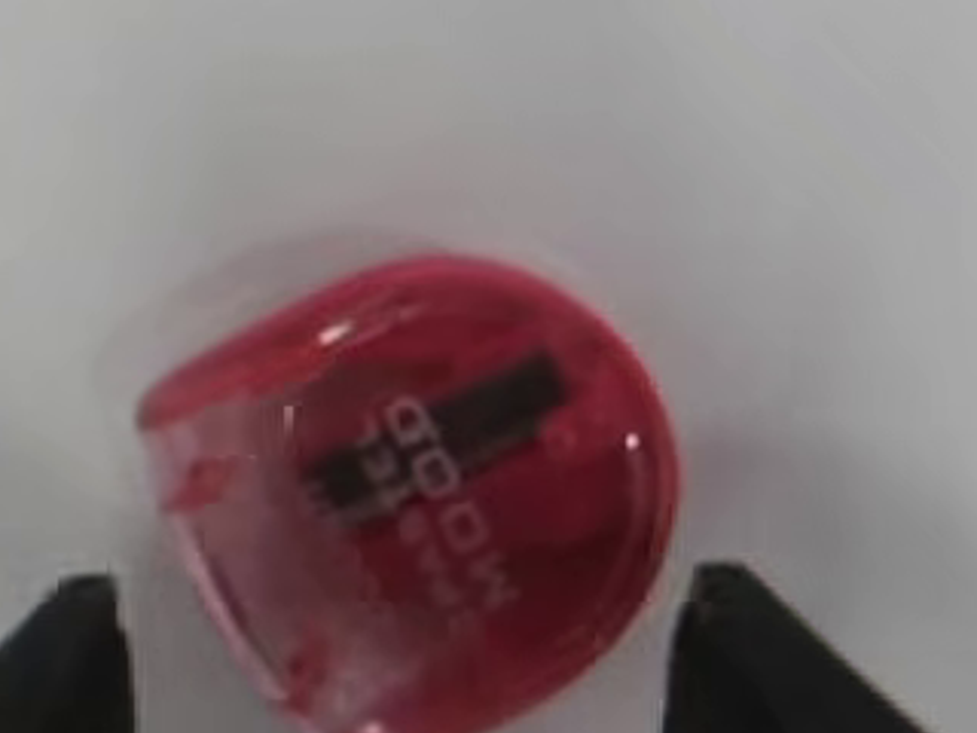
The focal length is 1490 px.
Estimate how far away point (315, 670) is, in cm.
11.9
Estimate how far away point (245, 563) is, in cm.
12.0
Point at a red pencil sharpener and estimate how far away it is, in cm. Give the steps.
Position in the image: (416, 496)
Endpoints: (209, 606), (654, 384)
Apparent size = √((654 - 209)² + (606 - 384)²) = 497 px
True size ≈ 4.1 cm
Depth = focal length × true size / apparent size = 1490 × 4.1 / 497 = 12.3 cm
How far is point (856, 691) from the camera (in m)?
0.096
